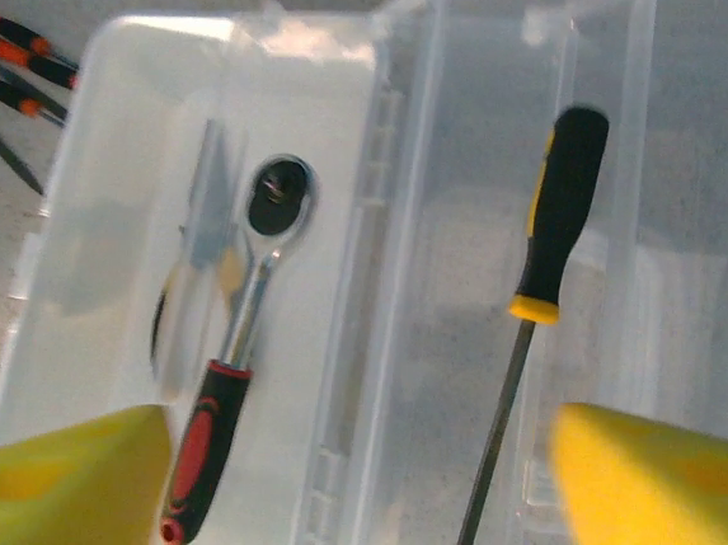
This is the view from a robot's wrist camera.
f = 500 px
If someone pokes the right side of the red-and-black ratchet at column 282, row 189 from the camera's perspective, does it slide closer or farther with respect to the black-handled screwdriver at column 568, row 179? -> farther
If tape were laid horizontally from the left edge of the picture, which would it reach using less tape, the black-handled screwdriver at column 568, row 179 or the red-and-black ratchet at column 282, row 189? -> the red-and-black ratchet
